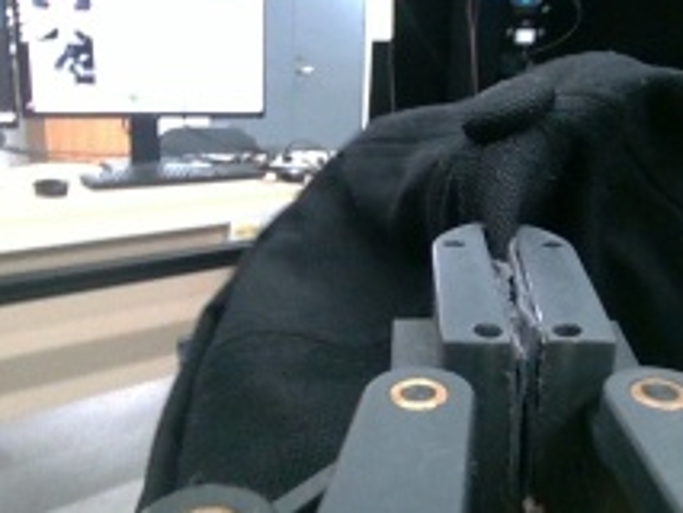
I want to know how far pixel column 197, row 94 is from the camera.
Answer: 185.8 centimetres from the camera.
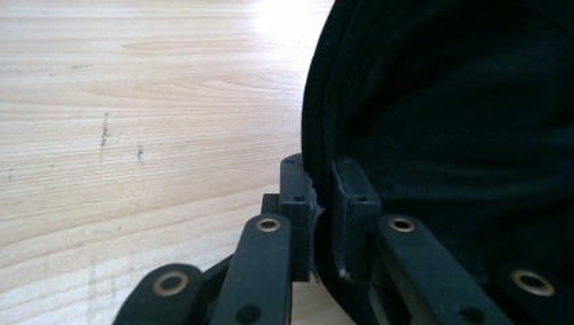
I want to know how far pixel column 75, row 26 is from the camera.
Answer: 24.4 centimetres from the camera.
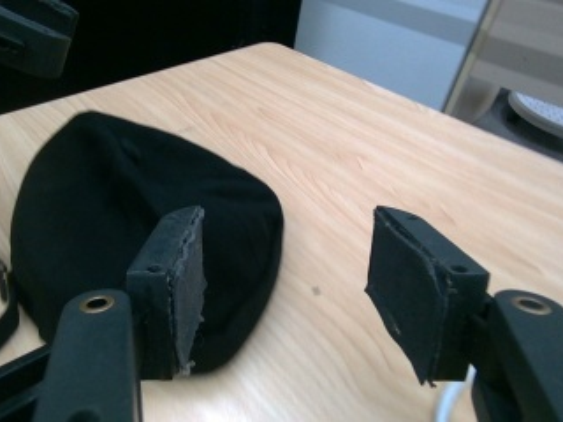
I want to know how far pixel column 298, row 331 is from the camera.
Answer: 24.7 centimetres from the camera.
